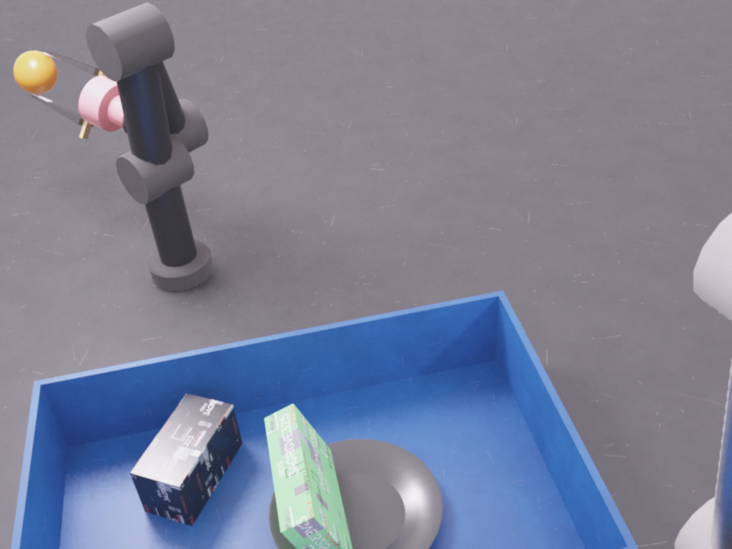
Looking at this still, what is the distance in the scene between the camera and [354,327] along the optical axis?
1093 millimetres

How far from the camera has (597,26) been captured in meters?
2.01

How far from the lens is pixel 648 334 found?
1206 mm

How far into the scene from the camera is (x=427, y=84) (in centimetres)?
184.7

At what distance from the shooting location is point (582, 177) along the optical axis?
152.5 centimetres

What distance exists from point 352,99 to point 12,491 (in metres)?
1.07

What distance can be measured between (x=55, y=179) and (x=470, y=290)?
85.7cm

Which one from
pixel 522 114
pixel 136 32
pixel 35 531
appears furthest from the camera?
pixel 522 114

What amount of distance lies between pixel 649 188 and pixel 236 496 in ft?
2.92

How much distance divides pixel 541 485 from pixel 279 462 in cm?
31.8

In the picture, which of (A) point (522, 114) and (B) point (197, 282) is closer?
(B) point (197, 282)

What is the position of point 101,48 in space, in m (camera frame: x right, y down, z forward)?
(-0.340, -0.291, 1.103)

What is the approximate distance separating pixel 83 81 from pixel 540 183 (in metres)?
1.11

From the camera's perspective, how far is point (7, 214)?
1.57 metres

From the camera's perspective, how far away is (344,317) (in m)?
1.28

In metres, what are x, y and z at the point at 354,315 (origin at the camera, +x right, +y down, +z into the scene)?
(-0.017, 0.062, 1.283)

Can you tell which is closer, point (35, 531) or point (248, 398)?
point (35, 531)

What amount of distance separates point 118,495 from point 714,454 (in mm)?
729

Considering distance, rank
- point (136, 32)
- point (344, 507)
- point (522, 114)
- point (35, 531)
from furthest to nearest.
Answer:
point (522, 114) > point (136, 32) > point (344, 507) > point (35, 531)

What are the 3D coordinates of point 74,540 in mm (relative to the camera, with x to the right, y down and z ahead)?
(-342, 312, 1007)

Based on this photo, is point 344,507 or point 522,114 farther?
point 522,114

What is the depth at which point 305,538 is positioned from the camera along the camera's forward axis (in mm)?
875

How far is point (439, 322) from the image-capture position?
3.668 feet
